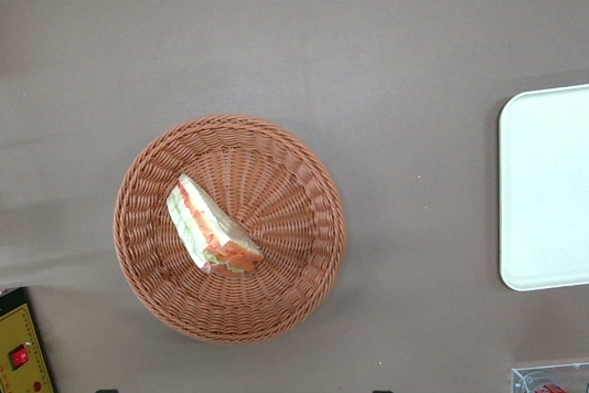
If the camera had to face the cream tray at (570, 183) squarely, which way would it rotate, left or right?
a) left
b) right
b) right
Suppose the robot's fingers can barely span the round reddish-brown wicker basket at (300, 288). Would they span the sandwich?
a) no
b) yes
b) yes
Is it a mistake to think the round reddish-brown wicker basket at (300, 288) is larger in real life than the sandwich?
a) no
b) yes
a) no
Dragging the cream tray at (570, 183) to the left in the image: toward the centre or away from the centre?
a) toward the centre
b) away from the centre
a) toward the centre
